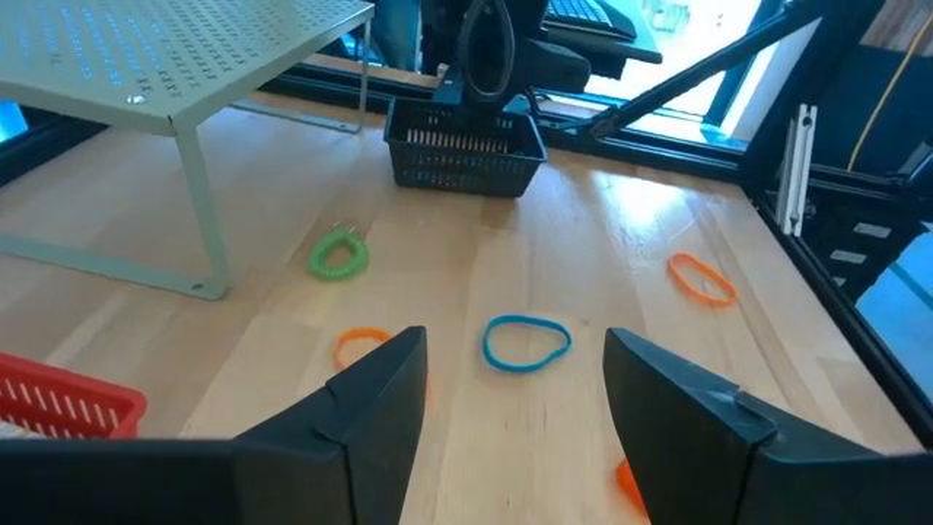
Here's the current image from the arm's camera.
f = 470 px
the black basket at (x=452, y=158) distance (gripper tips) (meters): 0.36
